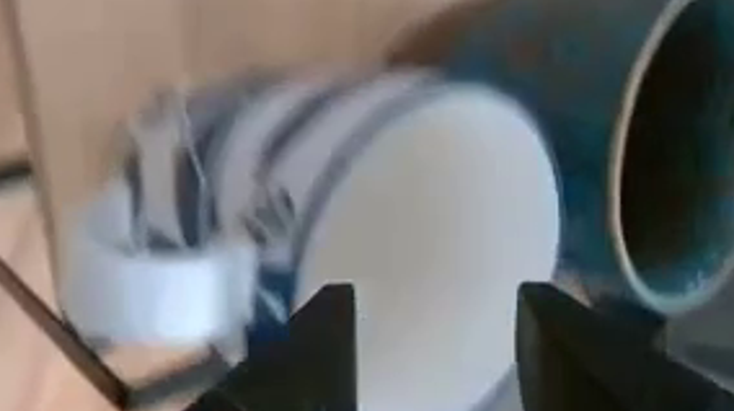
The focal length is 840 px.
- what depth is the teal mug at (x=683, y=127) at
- 10.6 inches.
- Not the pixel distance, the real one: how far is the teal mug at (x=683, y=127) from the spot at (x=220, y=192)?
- 6.3 inches.
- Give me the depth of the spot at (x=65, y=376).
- 16.0 inches.
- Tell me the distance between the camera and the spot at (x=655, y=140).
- 10.6 inches.
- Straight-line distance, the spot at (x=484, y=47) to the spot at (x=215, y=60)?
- 3.3 inches.
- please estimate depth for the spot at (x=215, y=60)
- 10.3 inches.
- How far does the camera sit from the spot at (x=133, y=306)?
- 6.4 inches.
